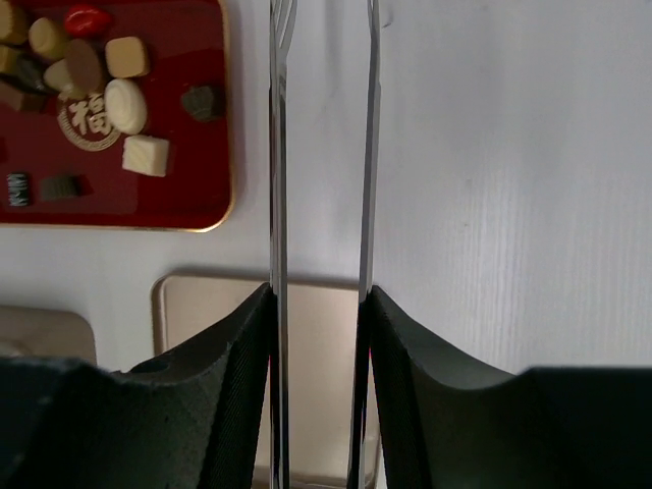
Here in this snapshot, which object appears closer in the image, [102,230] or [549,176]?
[549,176]

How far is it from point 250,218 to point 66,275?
171mm

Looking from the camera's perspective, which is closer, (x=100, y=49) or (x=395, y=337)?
(x=395, y=337)

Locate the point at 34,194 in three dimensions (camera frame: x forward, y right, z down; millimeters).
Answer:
(317, -236, -40)

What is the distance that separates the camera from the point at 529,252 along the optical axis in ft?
0.89

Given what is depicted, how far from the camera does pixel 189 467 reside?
6.3cm

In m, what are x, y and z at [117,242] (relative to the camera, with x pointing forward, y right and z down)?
(0.316, -0.168, -0.001)

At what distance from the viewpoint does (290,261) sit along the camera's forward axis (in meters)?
0.30

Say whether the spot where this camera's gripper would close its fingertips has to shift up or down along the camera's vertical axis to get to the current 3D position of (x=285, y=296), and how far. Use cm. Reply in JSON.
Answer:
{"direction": "down", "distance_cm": 2.2}

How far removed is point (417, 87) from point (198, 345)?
8.97 inches

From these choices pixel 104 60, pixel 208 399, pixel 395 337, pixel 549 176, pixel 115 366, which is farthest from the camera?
pixel 115 366

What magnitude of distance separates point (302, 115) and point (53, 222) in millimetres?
213

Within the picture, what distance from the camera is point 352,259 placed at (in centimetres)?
29.0

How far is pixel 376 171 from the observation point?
10.79 inches

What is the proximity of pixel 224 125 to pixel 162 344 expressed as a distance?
0.606 ft

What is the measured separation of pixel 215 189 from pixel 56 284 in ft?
0.55

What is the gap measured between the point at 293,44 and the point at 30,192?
0.24 meters

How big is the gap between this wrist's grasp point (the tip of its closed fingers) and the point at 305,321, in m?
0.16

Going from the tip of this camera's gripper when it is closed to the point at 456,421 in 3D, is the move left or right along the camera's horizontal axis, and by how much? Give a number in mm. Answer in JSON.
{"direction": "right", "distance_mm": 19}

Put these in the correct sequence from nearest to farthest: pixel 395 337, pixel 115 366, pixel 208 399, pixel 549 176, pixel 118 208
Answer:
1. pixel 208 399
2. pixel 395 337
3. pixel 549 176
4. pixel 118 208
5. pixel 115 366

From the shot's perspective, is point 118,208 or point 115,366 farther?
point 115,366

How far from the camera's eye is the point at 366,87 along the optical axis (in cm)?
26.4

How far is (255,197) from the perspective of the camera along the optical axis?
29.1 centimetres

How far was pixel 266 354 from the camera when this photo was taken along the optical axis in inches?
4.76

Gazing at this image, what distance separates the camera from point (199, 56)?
0.903 ft

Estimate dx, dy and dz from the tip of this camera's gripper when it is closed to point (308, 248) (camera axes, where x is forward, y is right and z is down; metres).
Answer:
(0.144, -0.011, -0.015)

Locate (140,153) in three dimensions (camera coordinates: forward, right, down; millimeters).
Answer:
(282, -133, -64)
